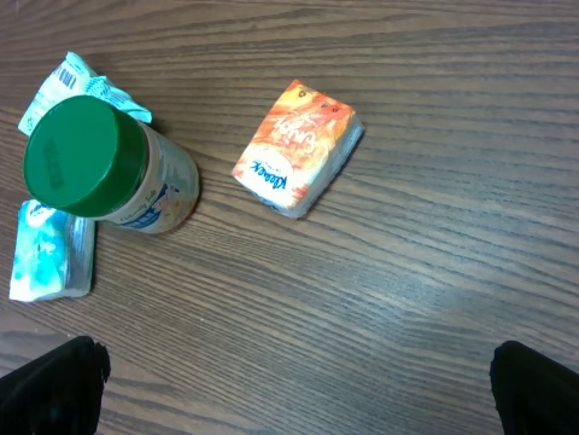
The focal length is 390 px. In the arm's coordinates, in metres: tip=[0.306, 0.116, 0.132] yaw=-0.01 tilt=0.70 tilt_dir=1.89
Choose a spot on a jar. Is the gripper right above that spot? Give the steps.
Jar: at (107, 173)
Spot straight below the gripper: (371, 329)
Offset right in the image ~ -0.125 m
Offset up in the image ~ 0.080 m
Image right, in the arm's axes = (cos(yaw), sin(yaw)) = (cos(-0.01), sin(-0.01)) = (1.000, -0.010)
Image up, in the arm's axes = (-sin(yaw), cos(yaw)) = (0.010, 1.000)
Move = offset right * image right + offset up * image up = -0.125 * (1.000, -0.010) + 0.080 * (0.010, 1.000) = (-0.124, 0.081) m
Target = tip + move = (0.306, 0.116) + (-0.124, 0.081) = (0.182, 0.197) m
Length of the move = sqrt((-0.124)**2 + 0.081**2) = 0.148 m
Lined up (within 0.02 m)? 0.148 >= 0.02, so no
